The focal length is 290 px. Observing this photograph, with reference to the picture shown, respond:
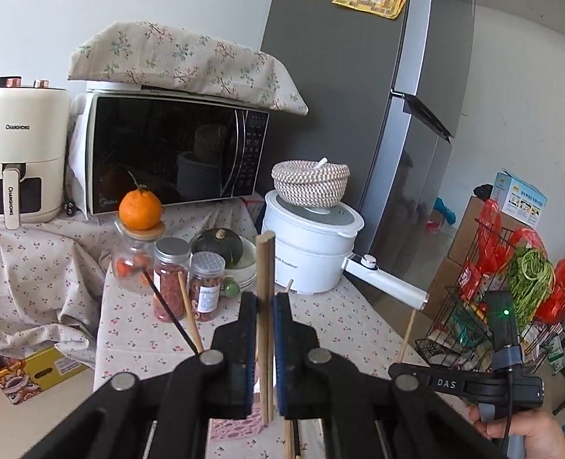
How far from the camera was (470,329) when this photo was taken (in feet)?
1.750

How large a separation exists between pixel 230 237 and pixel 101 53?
43.9 cm

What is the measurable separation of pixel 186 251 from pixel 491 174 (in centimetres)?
289.6

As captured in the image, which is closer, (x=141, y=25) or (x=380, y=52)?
(x=141, y=25)

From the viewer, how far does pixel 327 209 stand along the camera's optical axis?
65.3cm

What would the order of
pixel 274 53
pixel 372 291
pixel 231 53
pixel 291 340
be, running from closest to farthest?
pixel 291 340, pixel 231 53, pixel 274 53, pixel 372 291

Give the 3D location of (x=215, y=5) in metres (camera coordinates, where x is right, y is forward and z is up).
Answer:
(-0.212, 0.733, 0.768)

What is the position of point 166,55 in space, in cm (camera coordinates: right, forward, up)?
(-21.5, 43.7, 33.2)

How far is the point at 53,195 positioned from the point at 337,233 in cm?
61.0

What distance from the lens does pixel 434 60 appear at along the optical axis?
0.640 meters

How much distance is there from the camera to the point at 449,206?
248.4 centimetres

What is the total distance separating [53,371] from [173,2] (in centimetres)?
111.1

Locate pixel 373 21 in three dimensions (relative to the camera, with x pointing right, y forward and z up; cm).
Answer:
(27.3, 62.8, 59.4)

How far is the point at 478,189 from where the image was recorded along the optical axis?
1103 millimetres

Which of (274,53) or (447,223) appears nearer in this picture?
(274,53)

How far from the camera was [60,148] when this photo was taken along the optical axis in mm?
452

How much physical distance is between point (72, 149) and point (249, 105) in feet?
1.441

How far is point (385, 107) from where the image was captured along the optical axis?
0.680 meters

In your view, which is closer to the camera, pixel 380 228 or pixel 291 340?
pixel 291 340

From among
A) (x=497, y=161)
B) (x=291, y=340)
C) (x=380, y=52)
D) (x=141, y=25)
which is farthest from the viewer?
(x=497, y=161)

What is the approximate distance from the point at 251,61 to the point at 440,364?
88.2 centimetres

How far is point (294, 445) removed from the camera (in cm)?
30.7

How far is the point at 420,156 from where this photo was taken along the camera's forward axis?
833 mm
